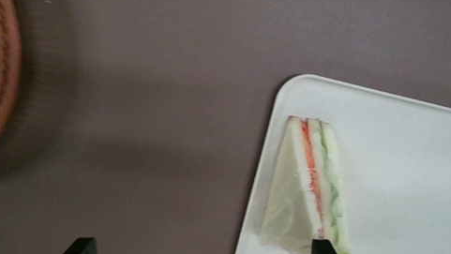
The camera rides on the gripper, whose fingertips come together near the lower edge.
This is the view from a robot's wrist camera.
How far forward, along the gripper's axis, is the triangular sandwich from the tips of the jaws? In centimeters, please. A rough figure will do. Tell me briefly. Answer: 18 centimetres forward.
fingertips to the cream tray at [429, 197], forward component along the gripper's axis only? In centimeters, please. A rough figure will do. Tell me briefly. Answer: 25 centimetres from the fingertips.
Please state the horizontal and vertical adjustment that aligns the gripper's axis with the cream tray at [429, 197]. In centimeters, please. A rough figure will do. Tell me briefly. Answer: Move the gripper 24 centimetres right and 7 centimetres down.
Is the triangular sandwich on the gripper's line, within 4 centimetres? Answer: no
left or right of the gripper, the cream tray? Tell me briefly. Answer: That's right.
